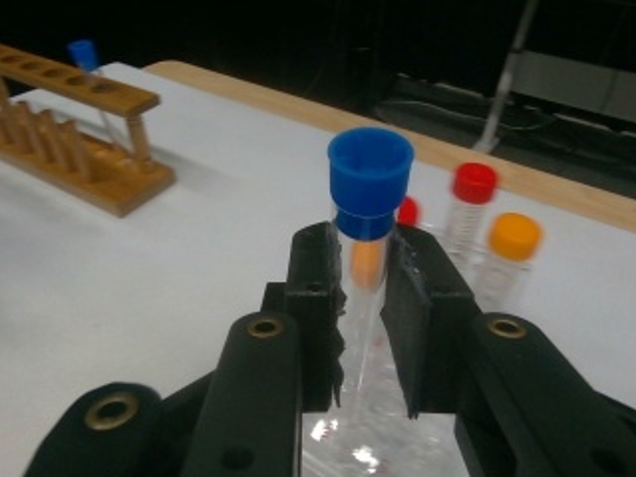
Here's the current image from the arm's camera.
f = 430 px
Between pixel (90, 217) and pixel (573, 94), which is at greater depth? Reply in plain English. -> From the camera's viewpoint, the farther of pixel (90, 217) and pixel (573, 94) is pixel (573, 94).
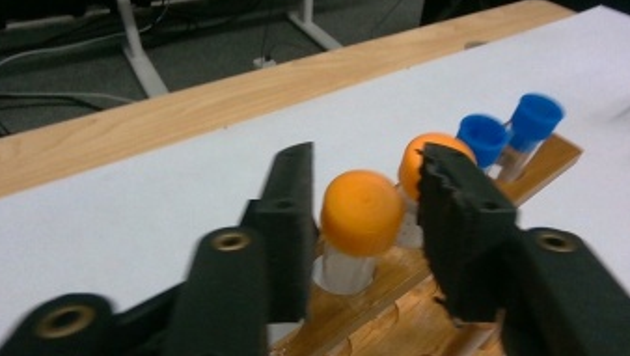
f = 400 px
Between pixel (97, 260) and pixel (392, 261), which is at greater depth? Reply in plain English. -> From the camera's viewpoint, the farther of pixel (97, 260) and pixel (392, 261) is pixel (97, 260).
